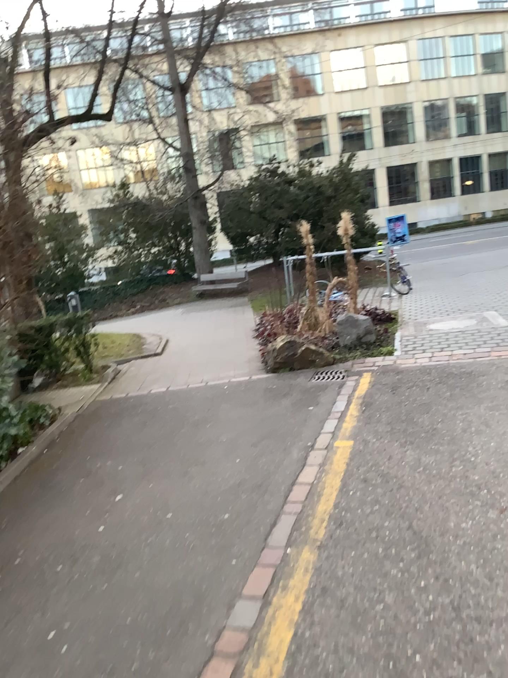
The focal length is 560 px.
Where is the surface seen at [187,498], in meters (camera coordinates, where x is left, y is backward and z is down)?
(0.41, -3.56, 1.06)

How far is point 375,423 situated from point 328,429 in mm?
379

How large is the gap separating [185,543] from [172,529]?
192mm

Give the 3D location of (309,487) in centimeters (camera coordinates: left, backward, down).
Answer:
(-35, -350, 97)

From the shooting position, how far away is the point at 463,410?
14.6 ft

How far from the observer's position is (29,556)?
121 inches

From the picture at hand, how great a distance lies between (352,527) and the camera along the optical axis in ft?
9.64

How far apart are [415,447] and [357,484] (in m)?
0.65

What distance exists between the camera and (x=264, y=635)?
7.30 feet

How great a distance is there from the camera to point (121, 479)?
4.01m

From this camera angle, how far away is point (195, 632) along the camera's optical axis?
2.29 m

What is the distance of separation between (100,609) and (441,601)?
1.47 metres

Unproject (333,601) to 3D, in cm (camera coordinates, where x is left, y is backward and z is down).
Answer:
(-34, -236, 113)

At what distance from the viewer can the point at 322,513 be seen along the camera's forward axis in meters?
3.13

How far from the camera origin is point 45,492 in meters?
3.92

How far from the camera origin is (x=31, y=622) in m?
2.48
